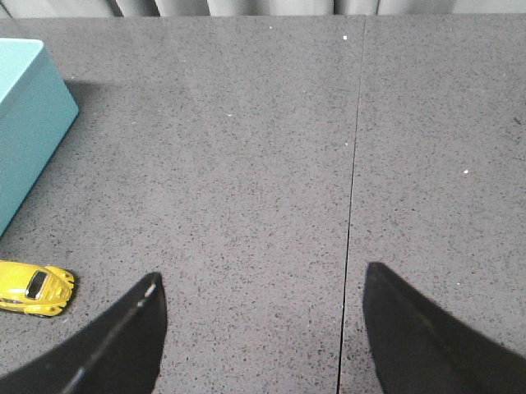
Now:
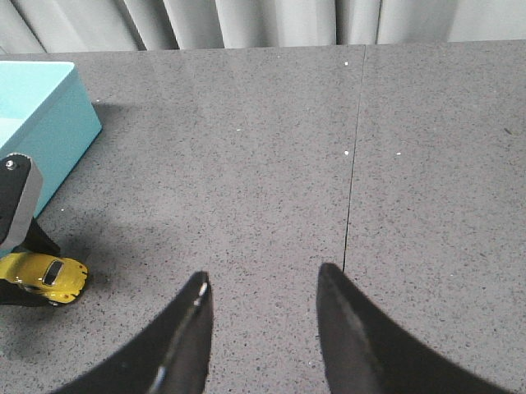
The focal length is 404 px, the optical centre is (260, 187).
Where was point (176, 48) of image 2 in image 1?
[156, 14]
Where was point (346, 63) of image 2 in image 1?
[345, 37]
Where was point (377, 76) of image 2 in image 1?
[379, 54]
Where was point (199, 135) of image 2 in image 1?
[187, 121]
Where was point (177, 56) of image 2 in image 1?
[157, 24]
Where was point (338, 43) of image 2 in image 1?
[335, 12]
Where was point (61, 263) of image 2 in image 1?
[45, 274]
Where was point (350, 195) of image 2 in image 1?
[351, 193]
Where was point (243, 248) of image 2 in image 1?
[239, 252]
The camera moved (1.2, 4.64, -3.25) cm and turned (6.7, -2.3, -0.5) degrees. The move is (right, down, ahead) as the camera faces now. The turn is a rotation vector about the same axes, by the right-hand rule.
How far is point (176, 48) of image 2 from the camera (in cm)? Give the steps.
Match in image 1: (156, 14)
Lens distortion: small
Without the rotation = (156, 14) rotated by (-6.7, 2.3, 0.5) degrees = (178, 68)
Disparity in y = 68 − 48 = 20 px
Pixels from centre = 68 − 187 = -119 px
Depth = (focal length × move down − pixels from centre × move ahead) ÷ disparity = (404 × 4.64 − (-119) × (-3.25)) ÷ 20 = (1874.56 − 386.75) ÷ 20 = 1487.81 ÷ 20 = 74.4 cm
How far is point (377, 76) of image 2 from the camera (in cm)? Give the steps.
Match in image 1: (379, 54)
Lens distortion: small
Without the rotation = (379, 54) rotated by (-6.7, 2.3, 0.5) degrees = (394, 104)
Disparity in y = 104 − 76 = 28 px
Pixels from centre = 104 − 187 = -83 px
Depth = (focal length × move down − pixels from centre × move ahead) ÷ disparity = (404 × 4.64 − (-83) × (-3.25)) ÷ 28 = (1874.56 − 269.75) ÷ 28 = 1604.81 ÷ 28 = 57.3 cm
